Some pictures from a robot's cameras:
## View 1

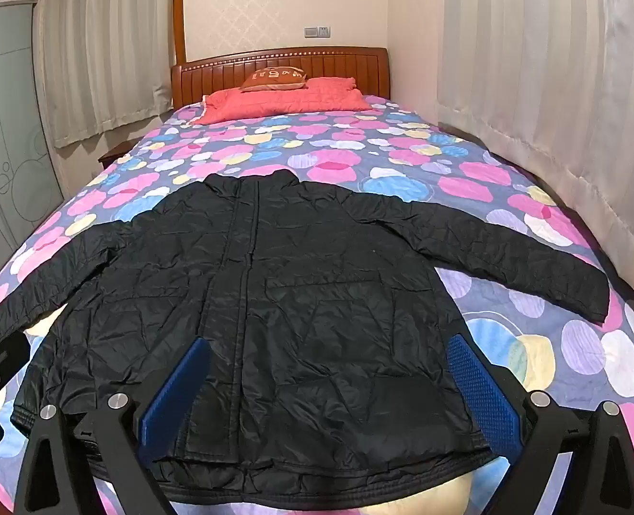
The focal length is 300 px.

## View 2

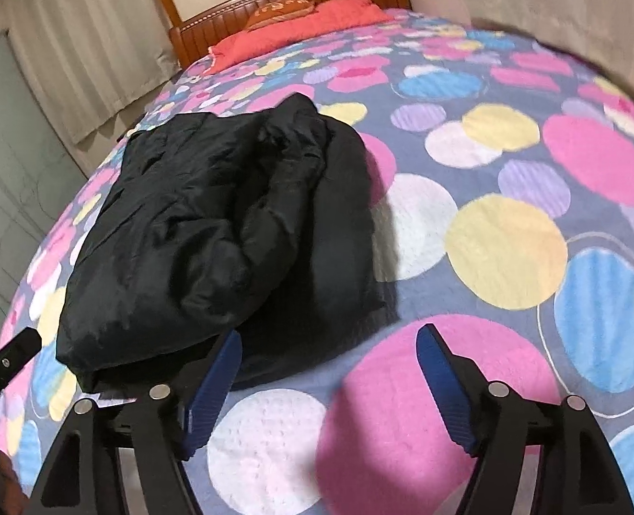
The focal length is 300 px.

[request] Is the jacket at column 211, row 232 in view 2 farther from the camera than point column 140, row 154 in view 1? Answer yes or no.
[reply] no
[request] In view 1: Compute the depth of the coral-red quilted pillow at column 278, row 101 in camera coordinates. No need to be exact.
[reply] 136 cm
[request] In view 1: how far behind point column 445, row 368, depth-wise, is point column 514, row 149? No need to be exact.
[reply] 39 cm
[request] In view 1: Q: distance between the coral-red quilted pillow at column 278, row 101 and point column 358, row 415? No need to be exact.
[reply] 149 cm
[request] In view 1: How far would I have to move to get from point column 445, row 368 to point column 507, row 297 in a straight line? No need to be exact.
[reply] 17 cm
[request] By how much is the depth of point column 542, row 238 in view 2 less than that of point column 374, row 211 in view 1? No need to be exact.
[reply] 31 cm
